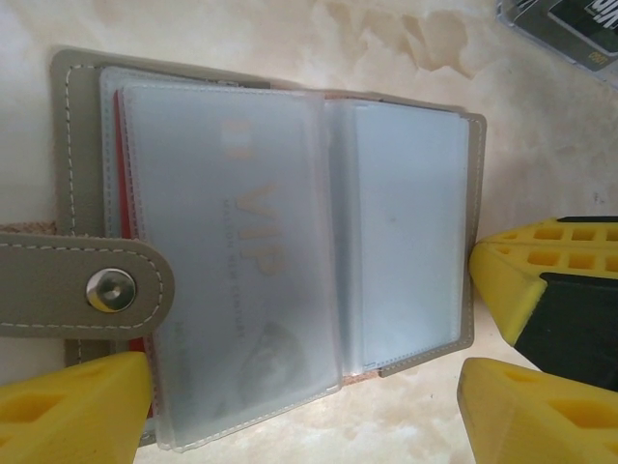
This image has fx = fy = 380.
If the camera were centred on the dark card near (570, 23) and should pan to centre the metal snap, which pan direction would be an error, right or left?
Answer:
right
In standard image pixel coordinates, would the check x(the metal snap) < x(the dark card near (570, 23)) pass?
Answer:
yes
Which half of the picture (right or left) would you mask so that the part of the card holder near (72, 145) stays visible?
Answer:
right
